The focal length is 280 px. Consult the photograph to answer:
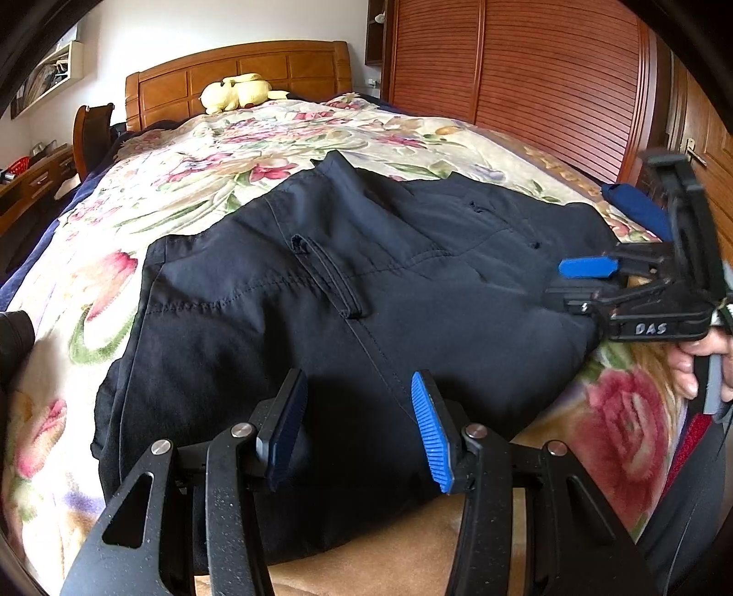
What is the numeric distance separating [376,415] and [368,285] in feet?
0.266

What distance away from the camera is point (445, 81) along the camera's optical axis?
942mm

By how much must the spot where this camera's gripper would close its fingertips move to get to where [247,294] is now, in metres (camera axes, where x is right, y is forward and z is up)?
(-0.062, 0.022, 0.042)

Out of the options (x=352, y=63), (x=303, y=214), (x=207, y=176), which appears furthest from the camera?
(x=352, y=63)

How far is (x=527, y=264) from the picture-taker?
194 millimetres

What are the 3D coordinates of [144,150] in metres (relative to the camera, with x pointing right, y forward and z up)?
(-0.923, 0.816, 0.678)

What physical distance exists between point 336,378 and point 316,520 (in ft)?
0.217

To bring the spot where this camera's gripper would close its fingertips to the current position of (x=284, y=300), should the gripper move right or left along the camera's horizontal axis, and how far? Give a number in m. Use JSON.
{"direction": "left", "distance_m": 0.041}

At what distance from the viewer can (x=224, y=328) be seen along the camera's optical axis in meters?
0.135

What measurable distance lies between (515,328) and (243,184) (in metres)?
0.428

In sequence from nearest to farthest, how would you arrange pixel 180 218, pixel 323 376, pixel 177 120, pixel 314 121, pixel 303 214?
1. pixel 323 376
2. pixel 303 214
3. pixel 180 218
4. pixel 314 121
5. pixel 177 120

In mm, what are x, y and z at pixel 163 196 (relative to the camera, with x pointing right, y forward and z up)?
(-342, 384, 196)

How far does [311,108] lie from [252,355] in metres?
1.368

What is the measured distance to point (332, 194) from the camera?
24.6 centimetres

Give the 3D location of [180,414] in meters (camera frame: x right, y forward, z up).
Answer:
(-0.074, 0.096, -0.044)

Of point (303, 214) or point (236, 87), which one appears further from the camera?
point (236, 87)

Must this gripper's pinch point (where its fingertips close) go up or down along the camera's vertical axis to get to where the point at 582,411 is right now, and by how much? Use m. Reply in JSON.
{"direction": "down", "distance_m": 0.033}

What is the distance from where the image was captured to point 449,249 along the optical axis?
0.689ft

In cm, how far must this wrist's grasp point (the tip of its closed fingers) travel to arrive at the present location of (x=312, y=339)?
3.2

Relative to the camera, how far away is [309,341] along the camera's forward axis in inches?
5.61

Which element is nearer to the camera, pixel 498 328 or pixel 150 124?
pixel 498 328

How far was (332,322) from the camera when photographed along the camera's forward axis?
152 mm

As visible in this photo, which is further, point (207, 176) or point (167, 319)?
point (207, 176)

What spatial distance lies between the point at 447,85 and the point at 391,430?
139.6 centimetres

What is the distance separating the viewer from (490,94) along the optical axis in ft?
2.548

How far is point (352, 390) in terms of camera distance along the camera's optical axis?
12.6cm

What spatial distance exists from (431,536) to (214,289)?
17.4cm
